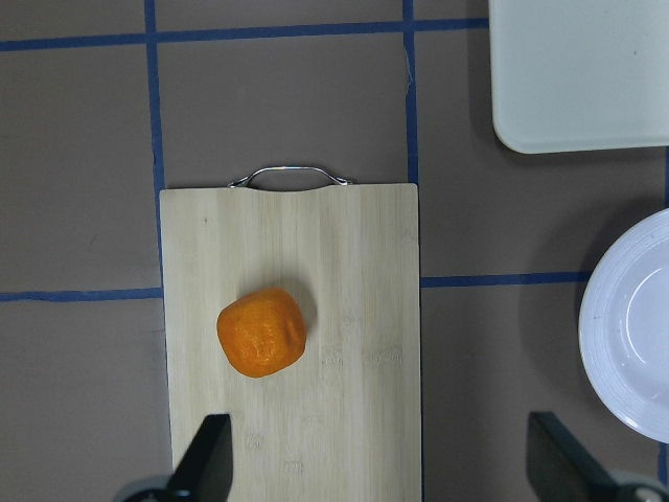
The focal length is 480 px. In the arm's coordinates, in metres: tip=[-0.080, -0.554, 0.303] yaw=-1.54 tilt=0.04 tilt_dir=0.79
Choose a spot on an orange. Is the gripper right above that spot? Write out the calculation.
Orange: at (261, 332)
Going straight down, the gripper lands at: (359, 290)
Gap right in the image ~ -0.081 m
Gap up in the image ~ -0.025 m
Image right, in the arm's axes = (cos(yaw), sin(yaw)) = (cos(-1.54), sin(-1.54)) = (0.031, -1.000)
Image up, in the arm's axes = (-sin(yaw), cos(yaw)) = (1.000, 0.031)
Move = gap right * image right + gap up * image up = -0.081 * (0.031, -1.000) + (-0.025) * (1.000, 0.031) = (-0.028, 0.080) m
New position = tip + move = (-0.080, -0.554) + (-0.028, 0.080) = (-0.108, -0.474) m
Length of the move = sqrt((-0.028)**2 + 0.080**2) = 0.085 m
Lined up (within 0.02 m)? 0.085 >= 0.02, so no
